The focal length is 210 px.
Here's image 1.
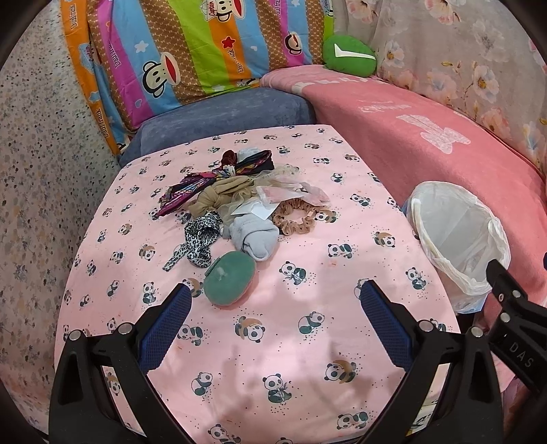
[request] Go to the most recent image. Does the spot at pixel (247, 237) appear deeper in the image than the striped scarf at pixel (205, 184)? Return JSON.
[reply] {"estimate": false}
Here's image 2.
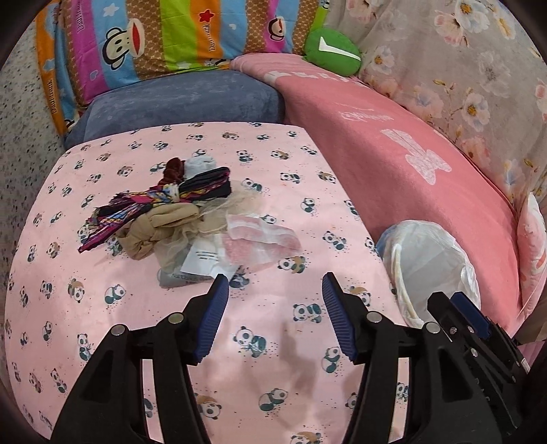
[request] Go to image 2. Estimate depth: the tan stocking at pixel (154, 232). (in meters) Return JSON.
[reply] {"estimate_m": 0.214}
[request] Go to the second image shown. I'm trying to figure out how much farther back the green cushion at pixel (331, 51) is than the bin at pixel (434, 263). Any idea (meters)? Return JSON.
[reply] {"estimate_m": 0.502}
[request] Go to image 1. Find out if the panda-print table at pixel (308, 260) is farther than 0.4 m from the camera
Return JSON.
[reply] {"estimate": false}
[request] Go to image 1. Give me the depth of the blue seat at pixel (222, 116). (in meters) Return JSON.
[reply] {"estimate_m": 0.713}
